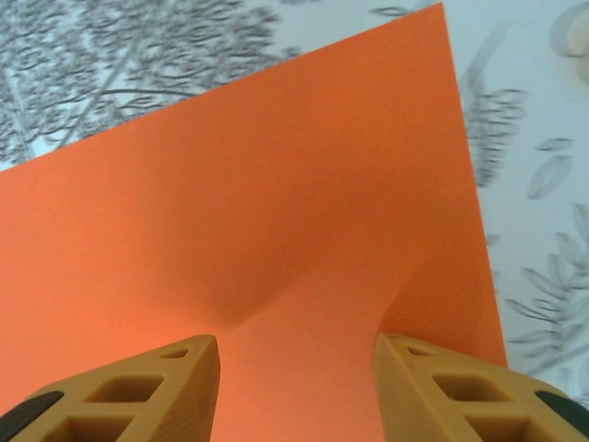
Depth reading at the point at <360, 359>, in millimeters?
94

I'm trying to tell which is farther from the camera, the point at <567, 16> or the point at <361, 315>.
point at <361, 315>

Give me the depth of the point at <194, 418>. Report lengths in millimeters.
74

Is the point at <490, 109> in excess of 30 mm from the lens?
Yes

